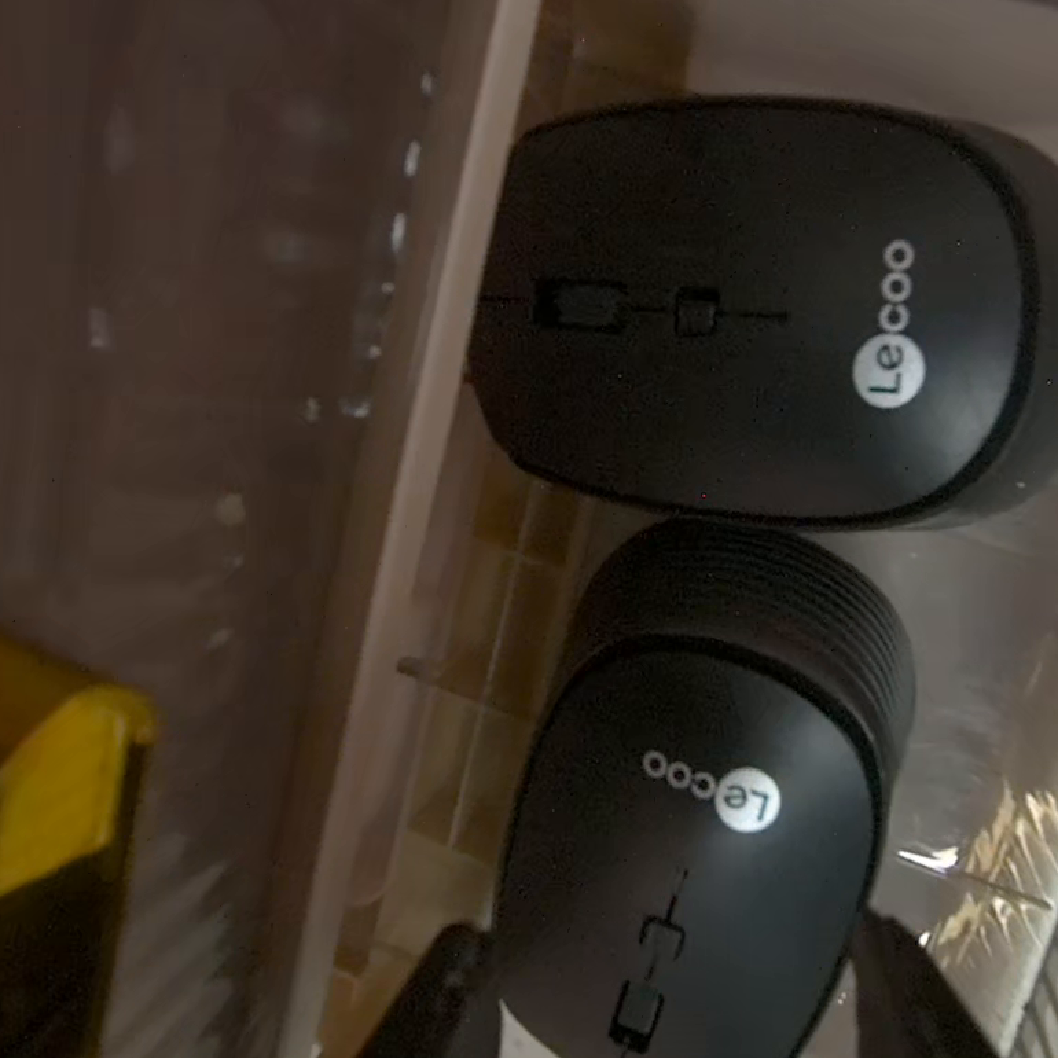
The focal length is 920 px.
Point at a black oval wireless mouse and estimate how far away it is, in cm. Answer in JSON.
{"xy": [704, 801], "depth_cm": 13.7}
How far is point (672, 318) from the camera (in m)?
0.139
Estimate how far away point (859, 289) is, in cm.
13.0
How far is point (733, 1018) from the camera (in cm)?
14.4
